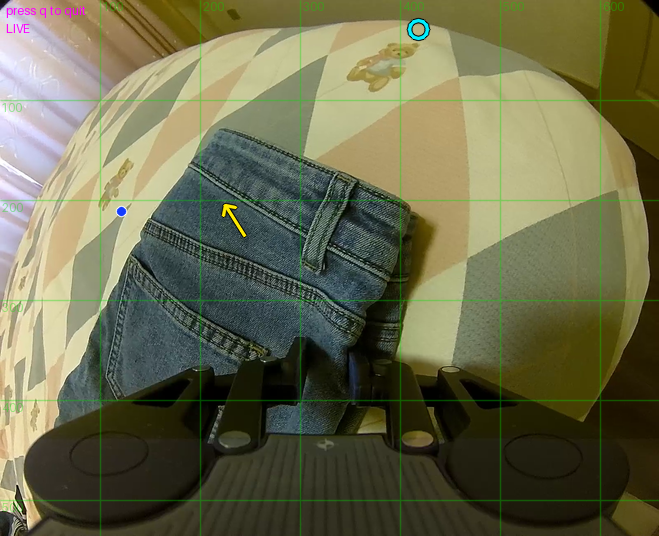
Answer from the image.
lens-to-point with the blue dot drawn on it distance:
0.312 m
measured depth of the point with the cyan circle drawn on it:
0.217 m
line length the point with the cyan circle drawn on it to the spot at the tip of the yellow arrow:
0.260 m
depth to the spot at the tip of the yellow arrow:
0.167 m
